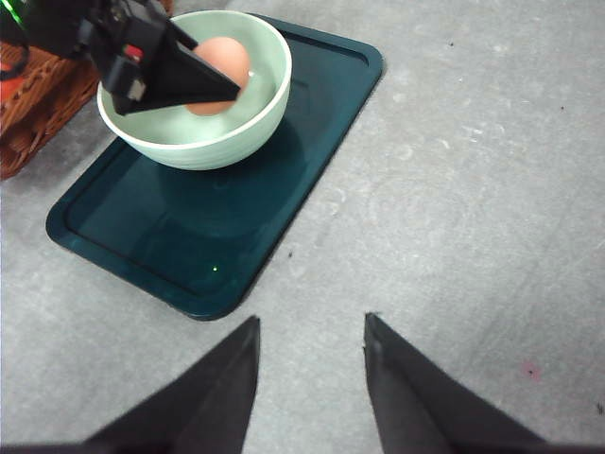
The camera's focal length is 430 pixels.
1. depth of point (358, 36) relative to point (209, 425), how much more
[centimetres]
31.3 cm
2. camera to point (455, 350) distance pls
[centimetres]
25.1 cm
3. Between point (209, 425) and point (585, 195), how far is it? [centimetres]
30.3 cm
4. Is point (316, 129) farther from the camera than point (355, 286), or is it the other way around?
point (316, 129)
